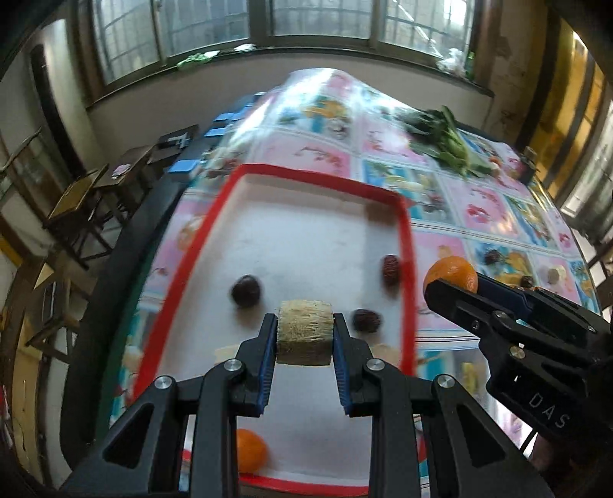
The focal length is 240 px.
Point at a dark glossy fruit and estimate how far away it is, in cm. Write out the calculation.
Position in the image: (390, 268)
Opposite edges: (390, 254), (391, 286)
Size in pixels = √((391 − 390)² + (286 − 254)²) = 32 px
Actual size ≈ 3.1 cm
Depth = focal length × actual size / size in pixels = 240 × 3.1 / 32 = 23.2 cm
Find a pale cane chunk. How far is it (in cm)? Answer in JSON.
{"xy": [305, 325], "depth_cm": 10.5}
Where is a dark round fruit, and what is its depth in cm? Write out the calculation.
Position in the image: (245, 291)
Opposite edges: (235, 302), (258, 282)
Size in pixels = √((258 − 235)² + (302 − 282)²) = 30 px
Actual size ≈ 2.6 cm
Depth = focal length × actual size / size in pixels = 240 × 2.6 / 30 = 20.8 cm
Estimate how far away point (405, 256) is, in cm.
22.2
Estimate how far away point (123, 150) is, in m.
1.212
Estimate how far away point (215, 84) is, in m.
0.986
